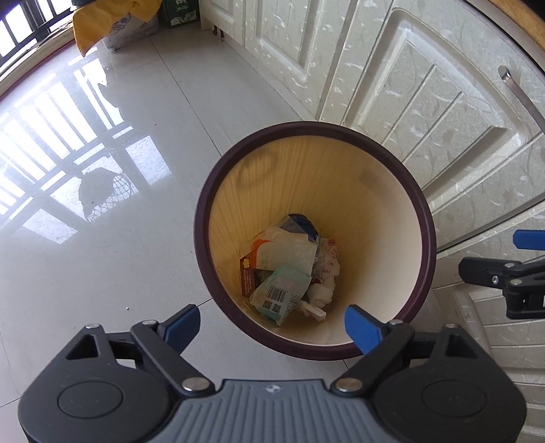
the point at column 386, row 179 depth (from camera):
11 inches.
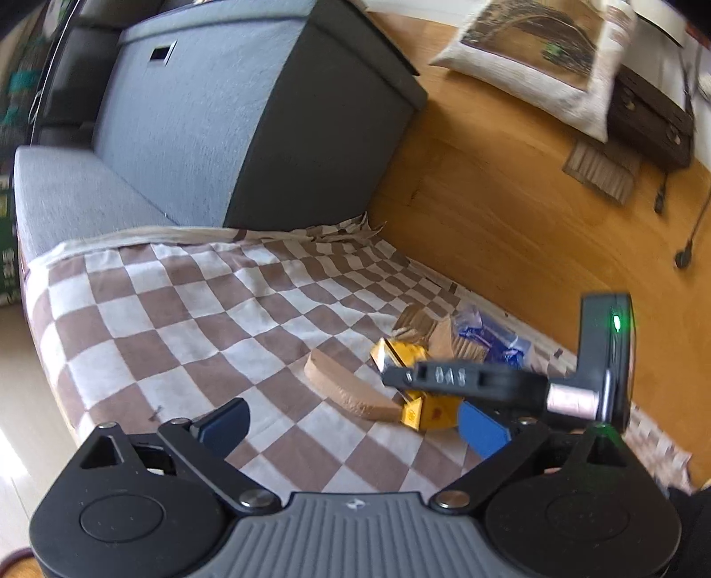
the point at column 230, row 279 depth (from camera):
12 inches.
